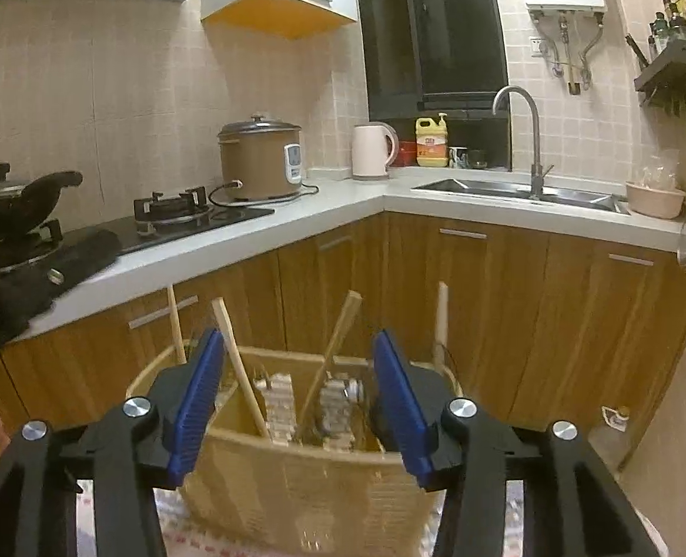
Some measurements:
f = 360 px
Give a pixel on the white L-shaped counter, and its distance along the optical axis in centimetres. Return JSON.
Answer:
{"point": [350, 198], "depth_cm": 103.3}
